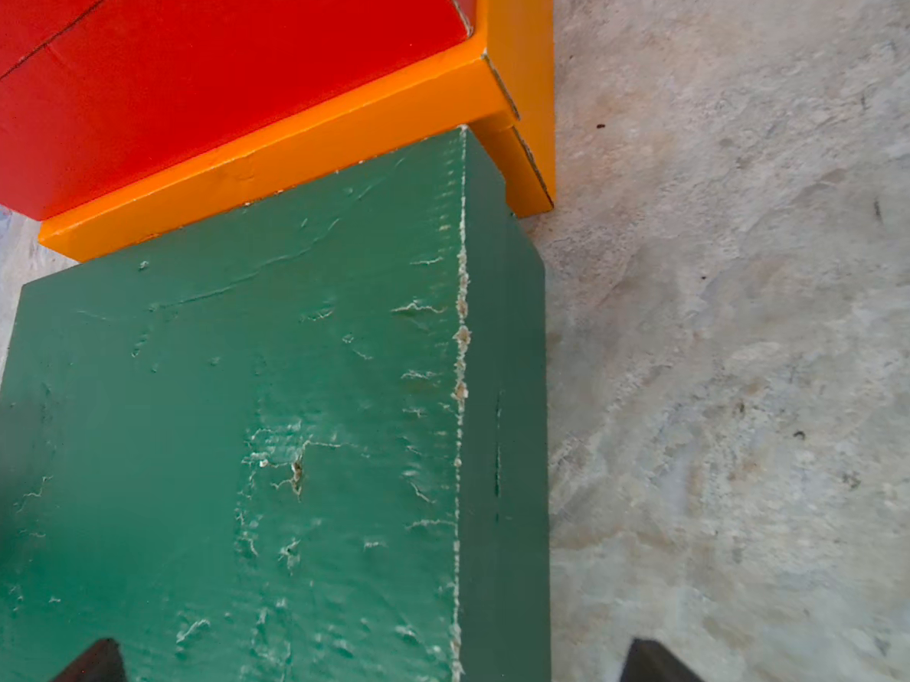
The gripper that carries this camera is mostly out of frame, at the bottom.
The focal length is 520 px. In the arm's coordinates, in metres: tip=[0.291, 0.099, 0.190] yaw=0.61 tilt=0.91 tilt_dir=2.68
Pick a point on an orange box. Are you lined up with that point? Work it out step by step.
Orange box: at (483, 85)
Where the gripper would land, going straight down: (587, 597)
Error right in the picture ≈ 0.001 m
Error up in the picture ≈ 0.183 m
Picture right, in the arm's axes = (cos(yaw), sin(yaw)) = (cos(0.61), sin(0.61)) = (0.820, 0.573)
Picture up, in the arm's axes = (-sin(yaw), cos(yaw)) = (-0.573, 0.820)
Move = error right × picture right + error up × picture up = 0.001 × (0.820, 0.573) + 0.183 × (-0.573, 0.820) = (-0.104, 0.151) m
New position = tip + move = (0.291, 0.099) + (-0.104, 0.151) = (0.187, 0.250) m
Distance to move = √((-0.104)² + 0.151²) = 0.183 m
Lined up (within 0.02 m)? 0.183 ≥ 0.02, so no
